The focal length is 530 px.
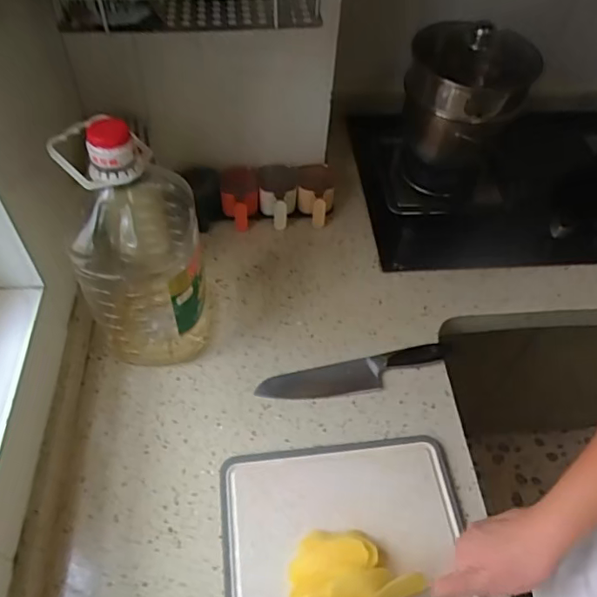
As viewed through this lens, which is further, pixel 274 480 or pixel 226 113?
pixel 226 113

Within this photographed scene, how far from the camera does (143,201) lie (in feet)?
2.28

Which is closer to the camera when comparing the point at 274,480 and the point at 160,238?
the point at 274,480

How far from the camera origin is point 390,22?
1073 mm

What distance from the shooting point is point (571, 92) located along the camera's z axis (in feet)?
3.81

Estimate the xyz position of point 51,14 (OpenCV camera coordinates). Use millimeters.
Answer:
(-314, -362, 673)

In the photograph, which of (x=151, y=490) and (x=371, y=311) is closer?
(x=151, y=490)

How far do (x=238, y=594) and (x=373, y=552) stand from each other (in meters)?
0.16

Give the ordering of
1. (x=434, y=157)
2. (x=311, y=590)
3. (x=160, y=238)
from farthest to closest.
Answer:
(x=434, y=157)
(x=160, y=238)
(x=311, y=590)

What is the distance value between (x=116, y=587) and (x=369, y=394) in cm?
38.8

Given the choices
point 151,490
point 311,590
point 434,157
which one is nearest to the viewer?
point 311,590

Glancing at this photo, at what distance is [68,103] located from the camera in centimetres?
79.3

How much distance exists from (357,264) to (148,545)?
51.6cm

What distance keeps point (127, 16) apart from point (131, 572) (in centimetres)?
63.0

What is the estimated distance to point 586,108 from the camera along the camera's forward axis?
118.1 centimetres

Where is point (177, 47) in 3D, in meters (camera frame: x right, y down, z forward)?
(-0.156, -0.325, 0.683)

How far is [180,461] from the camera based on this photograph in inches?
26.62

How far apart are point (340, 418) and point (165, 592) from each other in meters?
0.29

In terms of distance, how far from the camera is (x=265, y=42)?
64.8 centimetres

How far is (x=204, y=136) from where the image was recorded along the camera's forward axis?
897 mm

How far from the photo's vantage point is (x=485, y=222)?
0.94 m

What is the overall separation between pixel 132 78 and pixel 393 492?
0.67m

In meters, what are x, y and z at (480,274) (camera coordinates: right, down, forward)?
(0.303, -0.040, 0.876)
